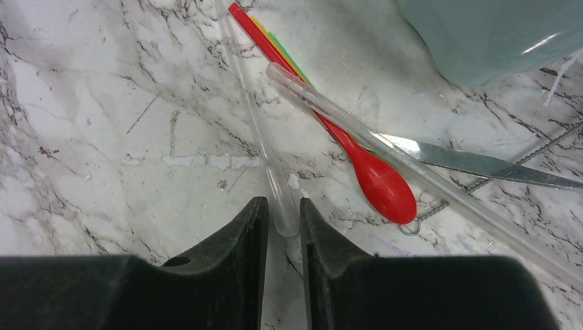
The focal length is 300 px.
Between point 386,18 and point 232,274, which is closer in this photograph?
point 232,274

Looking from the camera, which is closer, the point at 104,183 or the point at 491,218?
the point at 491,218

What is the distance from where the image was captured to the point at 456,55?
0.120 m

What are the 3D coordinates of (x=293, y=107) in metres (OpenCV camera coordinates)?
(0.000, -0.031, 0.157)

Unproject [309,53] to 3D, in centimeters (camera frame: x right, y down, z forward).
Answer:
(0.9, -6.0, 15.8)

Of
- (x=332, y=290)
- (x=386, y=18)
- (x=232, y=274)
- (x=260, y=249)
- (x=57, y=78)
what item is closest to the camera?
(x=332, y=290)

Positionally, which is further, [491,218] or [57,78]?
[57,78]

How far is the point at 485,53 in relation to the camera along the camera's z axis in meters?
0.103

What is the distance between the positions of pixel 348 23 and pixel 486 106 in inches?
3.15

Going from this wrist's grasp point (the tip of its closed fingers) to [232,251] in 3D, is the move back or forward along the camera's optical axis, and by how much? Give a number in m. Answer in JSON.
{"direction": "back", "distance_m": 0.069}

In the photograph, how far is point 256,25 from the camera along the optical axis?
0.162 meters

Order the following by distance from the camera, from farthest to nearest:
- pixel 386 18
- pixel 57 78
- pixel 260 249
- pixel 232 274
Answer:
pixel 57 78 > pixel 386 18 > pixel 260 249 > pixel 232 274

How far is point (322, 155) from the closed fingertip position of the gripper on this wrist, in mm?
32

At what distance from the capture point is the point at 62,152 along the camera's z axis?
7.05 inches

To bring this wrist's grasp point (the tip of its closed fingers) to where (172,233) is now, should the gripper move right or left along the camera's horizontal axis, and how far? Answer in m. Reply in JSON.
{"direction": "left", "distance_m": 0.061}

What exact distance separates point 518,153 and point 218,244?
0.140m

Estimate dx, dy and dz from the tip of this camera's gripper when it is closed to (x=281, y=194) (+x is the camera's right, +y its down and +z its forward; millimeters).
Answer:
(-1, -5, 6)

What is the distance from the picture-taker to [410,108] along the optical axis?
0.484 feet

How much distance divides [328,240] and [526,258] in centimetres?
10.8

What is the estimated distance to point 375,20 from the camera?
0.154 meters

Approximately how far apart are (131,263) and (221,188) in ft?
0.418

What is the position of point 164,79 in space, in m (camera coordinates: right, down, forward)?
(-0.074, -0.050, 0.171)

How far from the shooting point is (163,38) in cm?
17.3

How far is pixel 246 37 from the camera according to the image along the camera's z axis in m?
0.165

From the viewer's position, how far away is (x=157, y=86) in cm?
17.2

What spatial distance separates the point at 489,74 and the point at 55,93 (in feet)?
0.768

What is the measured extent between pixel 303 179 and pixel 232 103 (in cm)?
5.7
